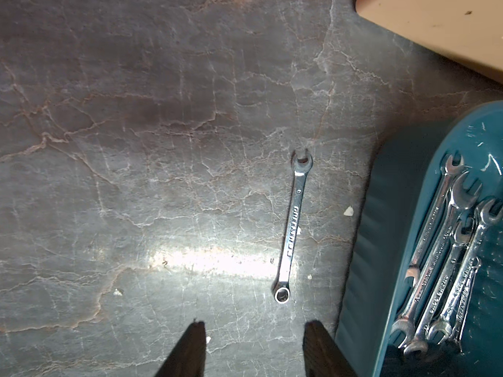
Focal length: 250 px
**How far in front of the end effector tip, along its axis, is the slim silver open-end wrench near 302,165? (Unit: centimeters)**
11.8 centimeters.

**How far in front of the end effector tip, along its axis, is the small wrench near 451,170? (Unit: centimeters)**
14.2 centimeters.

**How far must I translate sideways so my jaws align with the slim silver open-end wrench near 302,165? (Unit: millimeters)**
37 millimeters right.

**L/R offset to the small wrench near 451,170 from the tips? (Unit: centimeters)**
17.5 centimeters right.

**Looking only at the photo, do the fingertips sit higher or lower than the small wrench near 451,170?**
Lower.

